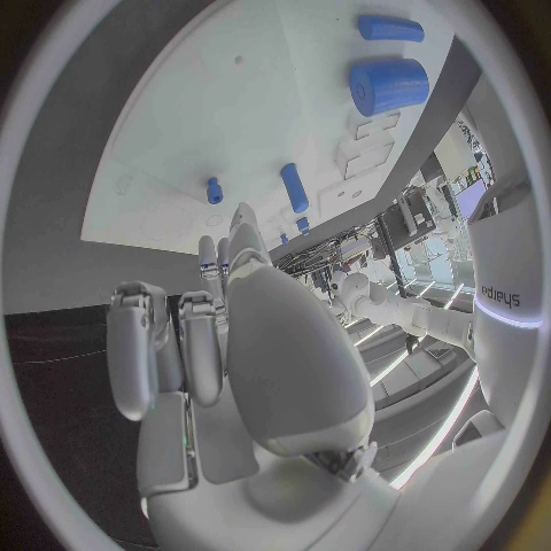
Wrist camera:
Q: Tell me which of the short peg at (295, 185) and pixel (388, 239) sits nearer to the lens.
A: the short peg at (295, 185)
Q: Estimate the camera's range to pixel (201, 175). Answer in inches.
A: 4.4 inches
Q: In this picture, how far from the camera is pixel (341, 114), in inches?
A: 4.0 inches
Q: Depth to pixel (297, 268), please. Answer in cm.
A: 77.3 centimeters
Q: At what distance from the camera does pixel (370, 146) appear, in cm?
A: 12.8 centimeters
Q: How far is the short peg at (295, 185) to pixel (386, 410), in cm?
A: 364.1 centimeters
